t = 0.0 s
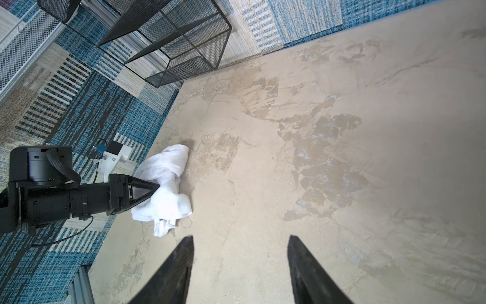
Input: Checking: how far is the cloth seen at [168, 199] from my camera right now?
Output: 38.0 cm
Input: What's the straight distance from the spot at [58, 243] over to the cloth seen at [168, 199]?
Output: 47.6 cm
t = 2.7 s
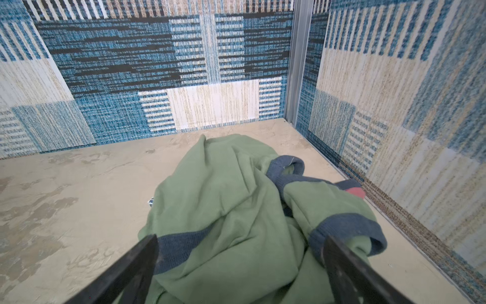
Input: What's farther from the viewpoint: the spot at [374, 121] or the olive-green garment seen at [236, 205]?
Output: the spot at [374, 121]
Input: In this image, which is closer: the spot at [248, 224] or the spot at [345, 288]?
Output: the spot at [345, 288]
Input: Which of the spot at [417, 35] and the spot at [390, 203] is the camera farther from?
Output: the spot at [390, 203]
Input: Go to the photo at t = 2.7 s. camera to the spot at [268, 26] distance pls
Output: 43.3 cm
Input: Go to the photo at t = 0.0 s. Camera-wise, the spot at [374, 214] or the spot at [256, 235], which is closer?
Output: the spot at [374, 214]
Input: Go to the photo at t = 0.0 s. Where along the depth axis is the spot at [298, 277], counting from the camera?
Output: 8.0 cm
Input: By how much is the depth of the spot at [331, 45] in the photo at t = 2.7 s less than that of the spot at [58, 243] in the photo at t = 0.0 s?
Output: 17.2 cm
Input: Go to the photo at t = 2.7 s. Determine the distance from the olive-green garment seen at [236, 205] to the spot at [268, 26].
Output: 44.8 cm
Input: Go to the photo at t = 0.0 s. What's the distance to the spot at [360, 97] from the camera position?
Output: 25.6 cm
